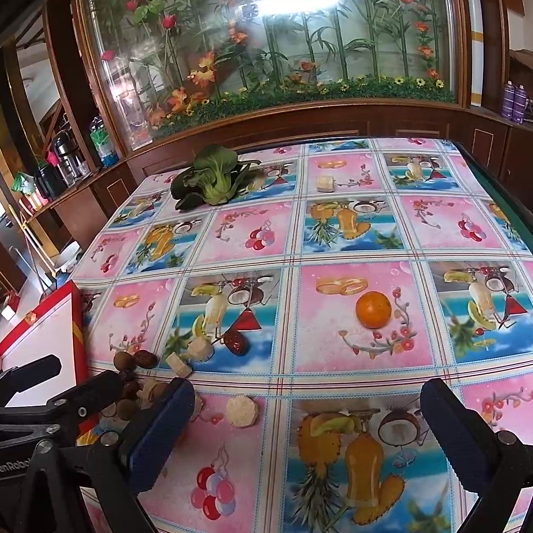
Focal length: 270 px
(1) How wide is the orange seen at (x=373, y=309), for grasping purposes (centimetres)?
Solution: 3.5 cm
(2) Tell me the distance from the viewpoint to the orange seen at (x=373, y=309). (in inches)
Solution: 10.1 in
